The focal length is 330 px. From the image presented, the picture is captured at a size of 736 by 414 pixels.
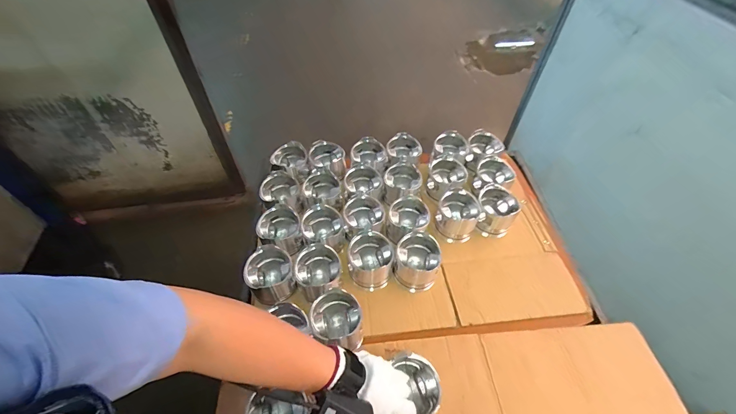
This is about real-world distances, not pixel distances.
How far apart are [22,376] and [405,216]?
62.8 cm

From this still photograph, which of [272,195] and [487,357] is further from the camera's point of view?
[272,195]

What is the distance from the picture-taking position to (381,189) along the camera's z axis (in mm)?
772

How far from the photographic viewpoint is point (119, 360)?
23.4 centimetres

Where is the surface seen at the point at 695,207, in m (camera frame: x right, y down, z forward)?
(1.047, 0.001, 1.045)

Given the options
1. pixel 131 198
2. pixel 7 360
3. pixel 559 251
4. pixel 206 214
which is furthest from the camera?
pixel 206 214

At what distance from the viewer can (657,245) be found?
116.8cm

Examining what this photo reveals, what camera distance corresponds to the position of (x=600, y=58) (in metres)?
1.260

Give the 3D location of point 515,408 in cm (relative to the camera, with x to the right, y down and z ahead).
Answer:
(23.7, 32.3, 52.4)

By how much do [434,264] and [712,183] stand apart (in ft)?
3.253

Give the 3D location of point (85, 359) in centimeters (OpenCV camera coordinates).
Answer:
(-18.6, 10.0, 21.6)

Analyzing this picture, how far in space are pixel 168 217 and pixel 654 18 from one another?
215.1 centimetres

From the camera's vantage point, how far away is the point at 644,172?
1.167 metres

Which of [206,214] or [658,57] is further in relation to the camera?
[206,214]

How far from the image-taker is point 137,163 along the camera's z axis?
145.4 cm

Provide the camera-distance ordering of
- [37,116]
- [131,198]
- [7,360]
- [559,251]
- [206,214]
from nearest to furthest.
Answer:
[7,360] < [559,251] < [37,116] < [131,198] < [206,214]

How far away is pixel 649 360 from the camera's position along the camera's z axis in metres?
0.582

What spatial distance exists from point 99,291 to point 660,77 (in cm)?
147.7

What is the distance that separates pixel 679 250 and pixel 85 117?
2230 mm

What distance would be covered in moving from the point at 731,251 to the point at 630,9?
2.736 ft

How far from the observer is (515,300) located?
661mm

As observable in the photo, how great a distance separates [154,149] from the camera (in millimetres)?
1426
